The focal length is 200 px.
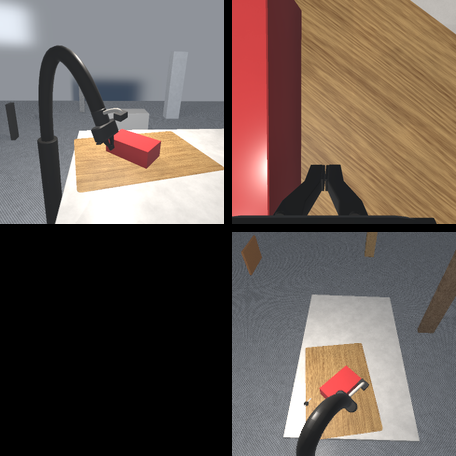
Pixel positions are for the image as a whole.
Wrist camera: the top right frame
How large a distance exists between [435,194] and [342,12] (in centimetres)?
18.9

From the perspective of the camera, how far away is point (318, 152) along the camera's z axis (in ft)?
0.635

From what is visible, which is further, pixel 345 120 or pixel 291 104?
pixel 345 120

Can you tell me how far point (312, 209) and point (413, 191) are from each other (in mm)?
100

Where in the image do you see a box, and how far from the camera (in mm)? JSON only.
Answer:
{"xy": [243, 106], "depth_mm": 125}

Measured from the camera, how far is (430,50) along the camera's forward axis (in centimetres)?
17.8

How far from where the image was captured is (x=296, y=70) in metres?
0.176

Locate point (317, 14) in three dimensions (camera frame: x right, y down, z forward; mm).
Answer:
(-25, -91, 185)

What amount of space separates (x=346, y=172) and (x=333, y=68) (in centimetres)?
10.1

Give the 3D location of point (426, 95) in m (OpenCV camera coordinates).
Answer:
(0.074, -0.015, 0.181)

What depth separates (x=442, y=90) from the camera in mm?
179

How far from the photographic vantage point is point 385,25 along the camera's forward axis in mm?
180

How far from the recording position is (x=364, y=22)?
182mm

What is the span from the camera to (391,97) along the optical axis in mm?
184

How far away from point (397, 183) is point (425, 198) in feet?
0.093

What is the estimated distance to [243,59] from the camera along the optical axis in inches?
4.83
